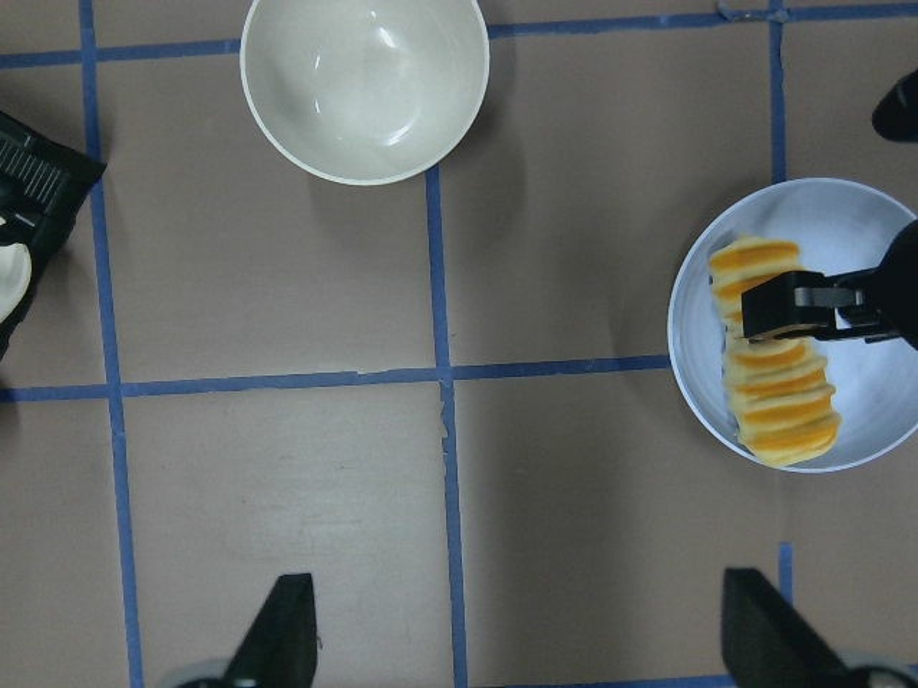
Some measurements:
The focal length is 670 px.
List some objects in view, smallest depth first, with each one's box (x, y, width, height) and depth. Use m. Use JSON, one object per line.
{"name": "white bowl", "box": [0, 244, 32, 77], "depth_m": 0.447}
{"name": "white bowl", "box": [241, 0, 248, 185], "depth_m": 0.459}
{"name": "white bowl", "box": [668, 179, 250, 294], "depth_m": 0.466}

